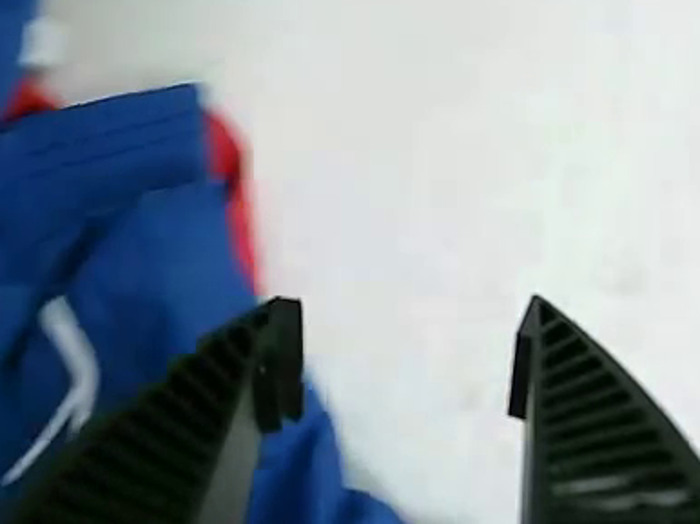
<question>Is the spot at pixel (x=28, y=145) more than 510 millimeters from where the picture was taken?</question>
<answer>no</answer>
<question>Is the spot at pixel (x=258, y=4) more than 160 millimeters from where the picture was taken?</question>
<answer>yes</answer>
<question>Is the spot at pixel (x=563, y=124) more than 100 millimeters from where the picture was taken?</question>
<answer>yes</answer>
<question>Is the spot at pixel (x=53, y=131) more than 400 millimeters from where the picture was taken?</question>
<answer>no</answer>
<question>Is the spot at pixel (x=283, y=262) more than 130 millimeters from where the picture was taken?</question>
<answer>yes</answer>
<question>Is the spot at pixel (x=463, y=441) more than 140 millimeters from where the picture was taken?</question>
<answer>yes</answer>
